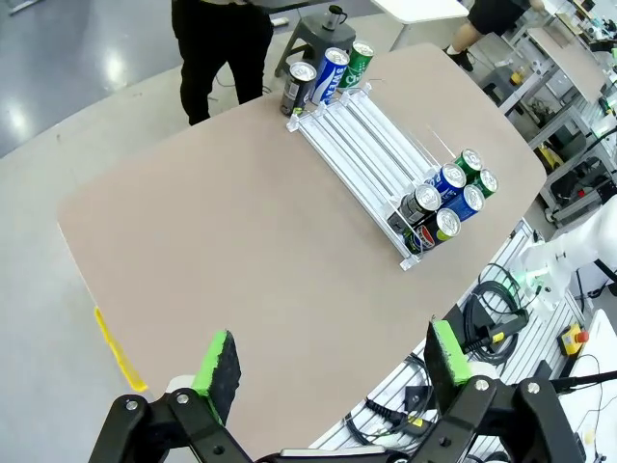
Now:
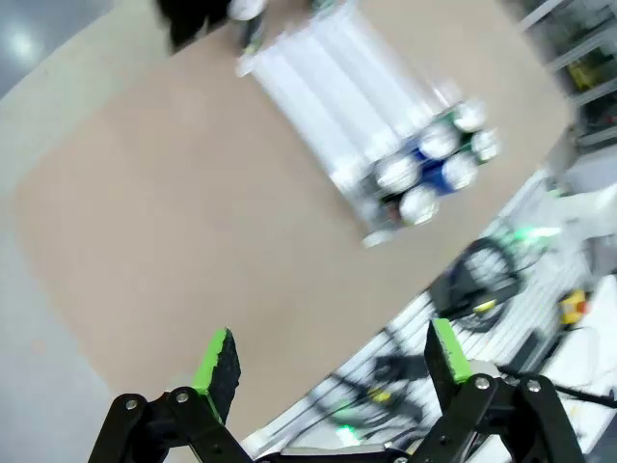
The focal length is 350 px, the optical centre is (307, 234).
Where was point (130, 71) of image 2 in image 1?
[146, 148]
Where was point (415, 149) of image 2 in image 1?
[437, 183]
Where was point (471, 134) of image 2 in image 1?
[479, 172]
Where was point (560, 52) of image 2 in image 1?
[531, 137]
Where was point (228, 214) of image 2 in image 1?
[284, 238]
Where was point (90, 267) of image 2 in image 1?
[147, 276]
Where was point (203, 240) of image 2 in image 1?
[262, 258]
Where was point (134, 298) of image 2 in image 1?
[191, 308]
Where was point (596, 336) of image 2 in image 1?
[597, 363]
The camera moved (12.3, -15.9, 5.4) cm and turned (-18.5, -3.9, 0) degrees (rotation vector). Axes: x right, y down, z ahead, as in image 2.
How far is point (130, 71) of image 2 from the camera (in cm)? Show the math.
Match in image 1: (146, 148)
Lens distortion: too large to triangulate
Estimated depth ≈ 134.7 cm
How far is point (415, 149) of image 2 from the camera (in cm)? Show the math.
Match in image 1: (437, 183)
Lens distortion: too large to triangulate
Estimated depth ≈ 46.7 cm
